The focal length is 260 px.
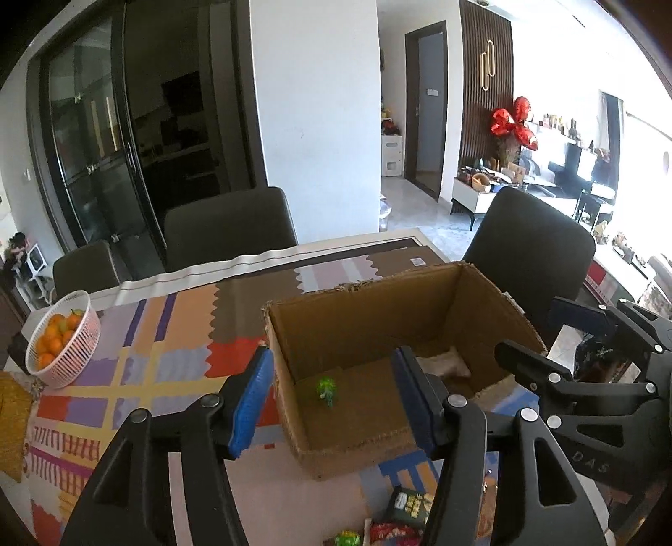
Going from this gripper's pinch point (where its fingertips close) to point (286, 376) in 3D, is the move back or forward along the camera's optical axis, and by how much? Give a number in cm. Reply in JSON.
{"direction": "forward", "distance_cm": 11.9}

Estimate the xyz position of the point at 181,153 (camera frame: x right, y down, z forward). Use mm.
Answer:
(-1848, -1618, 2454)

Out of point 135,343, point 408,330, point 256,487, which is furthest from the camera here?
point 135,343

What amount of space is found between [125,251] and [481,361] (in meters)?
1.952

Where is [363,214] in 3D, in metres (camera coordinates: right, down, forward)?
(0.179, -0.406, 1.437)

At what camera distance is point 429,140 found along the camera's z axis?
109.70 inches

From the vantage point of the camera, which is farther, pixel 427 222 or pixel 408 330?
pixel 427 222

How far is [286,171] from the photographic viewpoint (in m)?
1.179

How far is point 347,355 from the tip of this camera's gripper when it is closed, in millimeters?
197

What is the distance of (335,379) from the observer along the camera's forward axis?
32.6 cm

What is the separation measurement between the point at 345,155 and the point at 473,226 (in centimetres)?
165.6

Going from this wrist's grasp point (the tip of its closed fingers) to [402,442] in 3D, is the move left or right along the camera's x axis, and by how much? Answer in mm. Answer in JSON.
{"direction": "right", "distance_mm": 55}

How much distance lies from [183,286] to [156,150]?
3.363 m

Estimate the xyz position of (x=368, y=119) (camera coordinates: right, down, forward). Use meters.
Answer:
(0.176, -0.825, 1.085)

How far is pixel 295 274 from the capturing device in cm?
52.0

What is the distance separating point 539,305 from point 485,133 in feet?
7.215

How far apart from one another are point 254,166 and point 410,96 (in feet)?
8.909

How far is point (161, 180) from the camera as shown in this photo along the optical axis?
2.579 m

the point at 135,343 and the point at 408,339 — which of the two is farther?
the point at 135,343

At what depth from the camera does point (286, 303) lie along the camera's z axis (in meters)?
0.238

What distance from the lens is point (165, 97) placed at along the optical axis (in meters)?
2.072

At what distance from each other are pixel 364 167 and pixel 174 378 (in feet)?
4.157

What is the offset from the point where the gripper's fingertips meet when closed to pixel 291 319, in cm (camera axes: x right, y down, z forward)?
(-4.1, -0.1, 12.1)

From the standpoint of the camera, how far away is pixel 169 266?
632 mm

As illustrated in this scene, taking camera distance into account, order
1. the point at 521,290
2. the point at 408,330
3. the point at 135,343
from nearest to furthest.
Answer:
1. the point at 408,330
2. the point at 135,343
3. the point at 521,290

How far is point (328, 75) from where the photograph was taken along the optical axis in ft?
2.972

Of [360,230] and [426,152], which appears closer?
[360,230]
